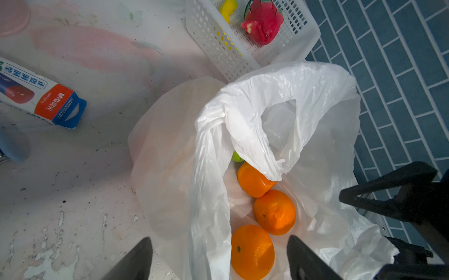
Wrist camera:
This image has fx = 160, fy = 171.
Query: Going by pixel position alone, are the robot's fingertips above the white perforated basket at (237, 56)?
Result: No.
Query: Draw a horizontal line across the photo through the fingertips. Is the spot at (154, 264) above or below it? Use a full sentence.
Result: The spot at (154, 264) appears below the fingertips in the photo.
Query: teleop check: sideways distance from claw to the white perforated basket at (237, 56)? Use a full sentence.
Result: The left/right gap between the gripper fingers and the white perforated basket at (237, 56) measures 0.035 m to the right.
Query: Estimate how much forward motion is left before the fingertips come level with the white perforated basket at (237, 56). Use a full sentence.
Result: Depth-wise, along the approach, the white perforated basket at (237, 56) lies in front of the fingers by 0.280 m.
